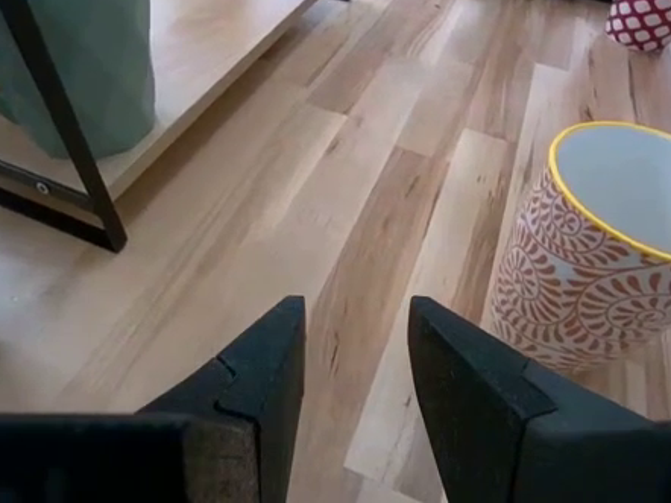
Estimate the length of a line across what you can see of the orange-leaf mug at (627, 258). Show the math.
Physical span: about 9.0 cm
Opposite edges: (556, 137), (667, 326)
Apparent span = sqrt((667 - 556)^2 + (326 - 137)^2) = 219 px
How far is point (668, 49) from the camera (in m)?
0.522
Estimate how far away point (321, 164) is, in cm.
35.0
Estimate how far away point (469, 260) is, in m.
0.303
